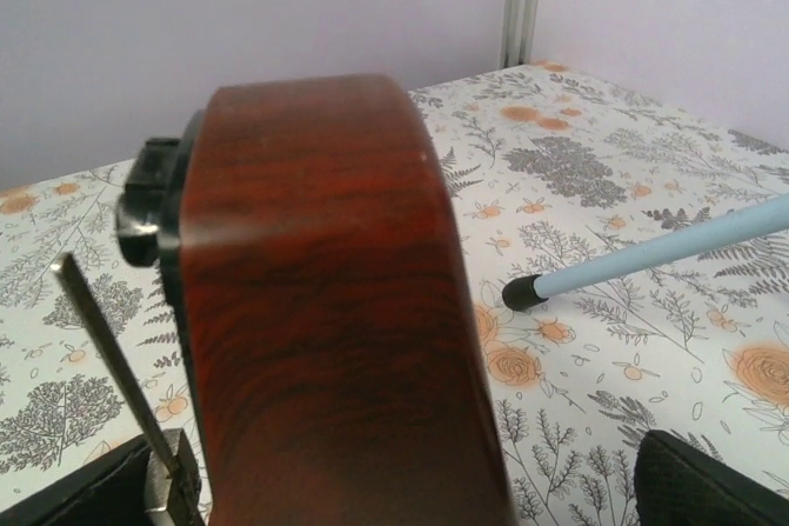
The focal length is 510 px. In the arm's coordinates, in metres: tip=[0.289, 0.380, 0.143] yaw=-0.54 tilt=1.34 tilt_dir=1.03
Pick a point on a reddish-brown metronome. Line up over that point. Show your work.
Reddish-brown metronome: at (320, 306)
Going straight down, the gripper lands at: (406, 466)
Offset right in the picture ≈ -0.008 m
Offset up in the picture ≈ -0.019 m, after correcting for the viewing angle (in raw pixels, the point is above the landing spot)
Picture right, in the arm's axes = (cos(yaw), sin(yaw)) = (cos(-0.54), sin(-0.54)) = (0.858, -0.514)
Picture up, in the arm's axes = (-sin(yaw), cos(yaw)) = (0.514, 0.858)
Move = offset right × picture right + offset up × picture up = -0.008 × (0.858, -0.514) + (-0.019) × (0.514, 0.858) = (-0.017, -0.012) m
Target = tip + move = (0.289, 0.380) + (-0.017, -0.012) = (0.272, 0.368) m
Length of the move = √((-0.017)² + (-0.012)²) = 0.021 m
Lined up before the move (within 0.02 m)? 0.021 ≥ 0.02, so no
